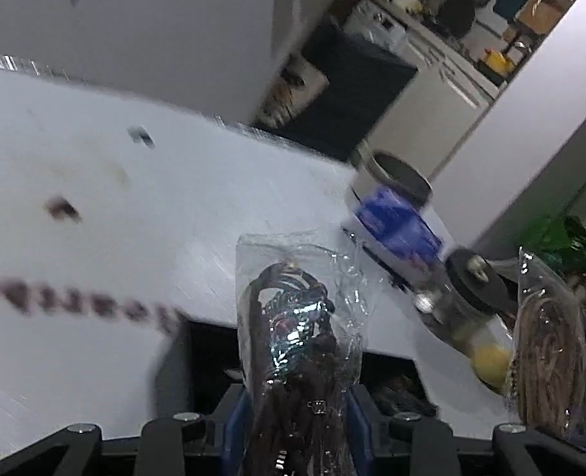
Tell me if the spot at pixel 451,68 is farther away than the spot at pixel 320,113. (yes/no)
Answer:
Yes.
In terms of depth, which comes first from the camera: the spot at pixel 485,37 or the spot at pixel 504,150?
Answer:
The spot at pixel 504,150 is nearer the lens.
Work out how far the spot at pixel 380,87 is from the camera's viewpoint. No need to be exact.
Answer:
It's 1.4 meters away.
camera to the spot at pixel 555,27 longer than camera to the spot at pixel 180,303? (yes/no)
Answer:
Yes.
How far is the spot at pixel 380,87 located from the spot at pixel 485,37? No need to be exact.
Answer:
I'd say 1.7 meters.
